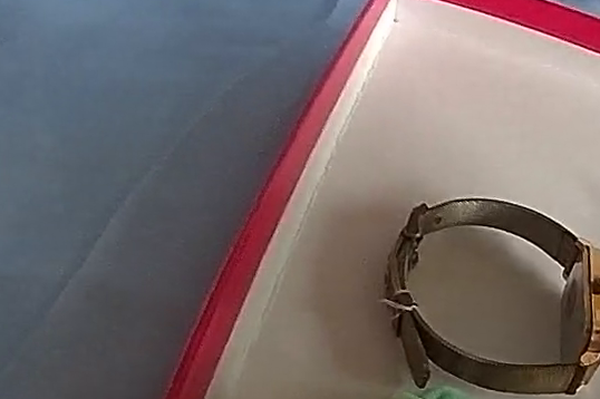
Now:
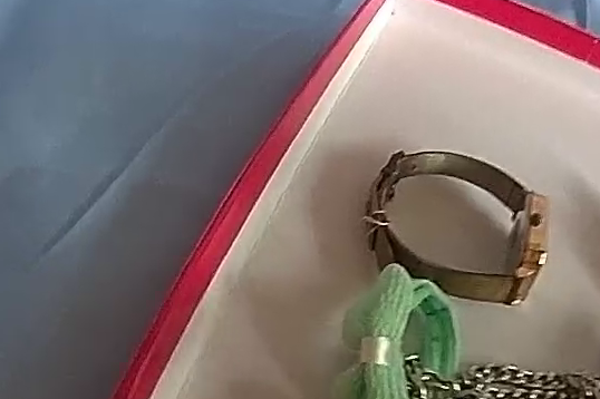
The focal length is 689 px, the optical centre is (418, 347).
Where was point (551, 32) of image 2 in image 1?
[579, 29]
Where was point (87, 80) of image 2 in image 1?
[41, 139]
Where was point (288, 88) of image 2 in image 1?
[277, 129]
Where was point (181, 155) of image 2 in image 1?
[151, 235]
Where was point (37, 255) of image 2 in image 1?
out of view
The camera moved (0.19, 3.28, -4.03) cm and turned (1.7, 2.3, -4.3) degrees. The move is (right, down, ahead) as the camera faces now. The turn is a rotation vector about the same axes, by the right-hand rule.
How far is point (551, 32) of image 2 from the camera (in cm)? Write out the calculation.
Same point in image 1: (579, 29)
Lens distortion: too large to triangulate
Depth by eye ~ 29.0 cm
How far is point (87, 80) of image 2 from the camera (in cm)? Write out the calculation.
Same point in image 1: (41, 139)
Lens distortion: too large to triangulate
Depth by eye ~ 24.0 cm
